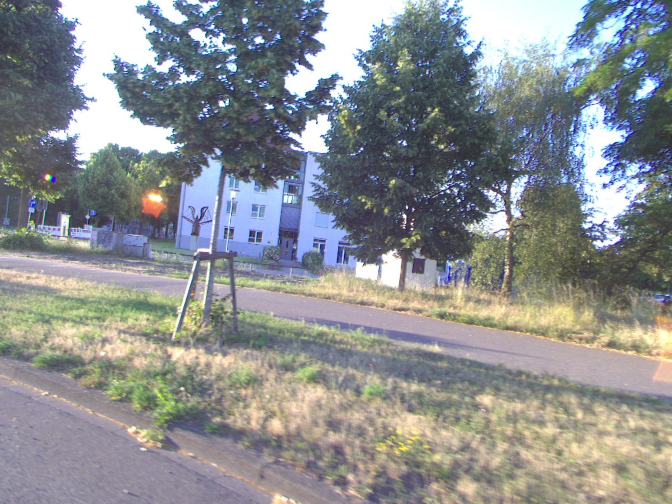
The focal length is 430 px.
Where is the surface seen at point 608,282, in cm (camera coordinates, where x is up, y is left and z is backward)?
(-128, -1201, -1853)

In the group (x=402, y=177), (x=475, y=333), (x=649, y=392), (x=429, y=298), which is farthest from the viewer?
(x=429, y=298)

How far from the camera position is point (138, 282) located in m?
12.5

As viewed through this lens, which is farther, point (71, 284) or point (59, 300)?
point (71, 284)

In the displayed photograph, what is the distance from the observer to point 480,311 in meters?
12.3

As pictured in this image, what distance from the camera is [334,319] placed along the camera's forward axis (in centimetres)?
959

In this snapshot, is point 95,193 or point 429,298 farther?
point 95,193

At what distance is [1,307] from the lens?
267 inches

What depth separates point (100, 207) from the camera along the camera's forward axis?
55817 mm

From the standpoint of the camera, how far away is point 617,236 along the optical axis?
61.6ft

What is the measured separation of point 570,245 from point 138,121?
655 inches

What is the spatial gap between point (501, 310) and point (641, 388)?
6.02 meters

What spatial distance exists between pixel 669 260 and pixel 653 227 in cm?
150

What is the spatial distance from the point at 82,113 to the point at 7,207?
67.7m

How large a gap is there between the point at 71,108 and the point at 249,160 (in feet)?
23.6

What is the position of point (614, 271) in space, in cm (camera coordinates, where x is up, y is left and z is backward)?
(-90, -1308, -1980)

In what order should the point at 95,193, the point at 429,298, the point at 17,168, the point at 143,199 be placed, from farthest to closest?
the point at 143,199 > the point at 95,193 > the point at 17,168 > the point at 429,298

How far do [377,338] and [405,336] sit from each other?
1.11 m

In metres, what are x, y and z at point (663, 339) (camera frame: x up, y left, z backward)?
(-1.89, -7.35, -9.40)

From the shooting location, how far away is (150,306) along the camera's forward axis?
8.34 meters

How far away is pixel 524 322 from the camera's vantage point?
10605mm

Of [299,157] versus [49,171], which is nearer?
[299,157]

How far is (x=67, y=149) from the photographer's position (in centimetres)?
2031
